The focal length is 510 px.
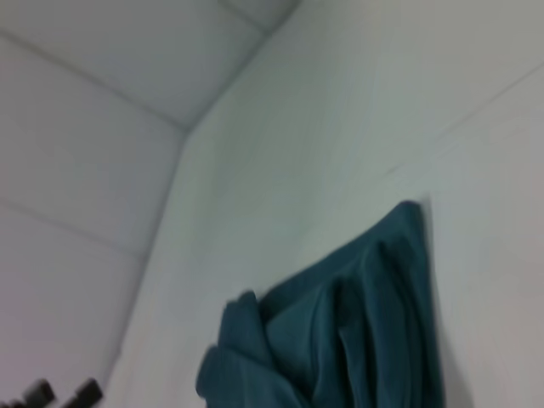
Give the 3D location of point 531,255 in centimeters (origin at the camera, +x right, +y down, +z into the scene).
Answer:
(15.1, 3.0, 30.9)

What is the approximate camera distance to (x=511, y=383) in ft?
0.931

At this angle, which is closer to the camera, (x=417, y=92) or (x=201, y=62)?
(x=417, y=92)

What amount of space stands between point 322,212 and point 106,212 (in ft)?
2.365

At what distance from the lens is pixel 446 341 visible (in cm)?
33.3

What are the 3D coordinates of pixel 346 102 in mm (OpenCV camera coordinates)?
(84, -126, 630)

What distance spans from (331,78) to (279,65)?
0.275 metres

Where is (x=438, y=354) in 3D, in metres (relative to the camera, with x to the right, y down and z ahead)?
(0.103, 0.095, 0.333)

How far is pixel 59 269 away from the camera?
1.020 m

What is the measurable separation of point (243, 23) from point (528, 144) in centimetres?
83.9

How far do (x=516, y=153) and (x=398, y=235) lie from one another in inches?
4.36

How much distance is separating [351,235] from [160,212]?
2.643ft

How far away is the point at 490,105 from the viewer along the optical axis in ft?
1.313

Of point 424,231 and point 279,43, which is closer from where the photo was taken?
point 424,231

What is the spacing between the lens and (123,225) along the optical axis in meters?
1.145

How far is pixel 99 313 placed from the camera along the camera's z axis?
1019mm

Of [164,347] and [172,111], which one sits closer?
[164,347]

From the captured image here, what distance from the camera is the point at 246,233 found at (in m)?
0.715

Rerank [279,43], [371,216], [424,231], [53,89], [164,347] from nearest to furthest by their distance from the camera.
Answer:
[424,231], [371,216], [164,347], [279,43], [53,89]

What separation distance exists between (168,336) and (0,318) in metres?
0.346

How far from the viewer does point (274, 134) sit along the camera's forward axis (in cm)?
80.1

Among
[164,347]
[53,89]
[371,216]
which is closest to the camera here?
[371,216]

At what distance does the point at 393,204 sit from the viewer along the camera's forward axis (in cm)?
45.2
